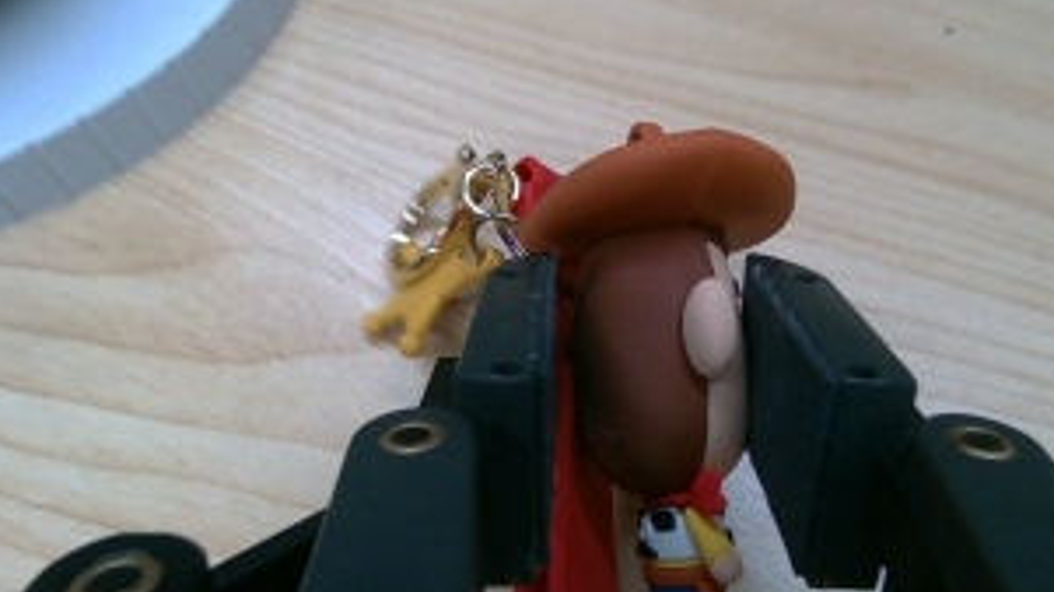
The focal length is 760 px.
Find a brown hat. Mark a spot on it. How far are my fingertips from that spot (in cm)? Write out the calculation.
Where the fingertips would meet: at (647, 338), depth ≈ 11.2 cm
Brown hat: at (705, 180), depth ≈ 9.6 cm
Ahead = object depth - fingertip depth = 9.6 - 11.2 = -1.6 cm
Right of the fingertips ≈ 0.6 cm
Down from the fingertips ≈ -2.1 cm
Straight-line distance = √(ahead² + right² + down²) = √((-1.6)² + 0.6² + (-2.1)²) = 2.7 cm
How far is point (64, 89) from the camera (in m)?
0.15
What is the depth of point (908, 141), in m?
0.16
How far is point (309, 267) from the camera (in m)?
0.15
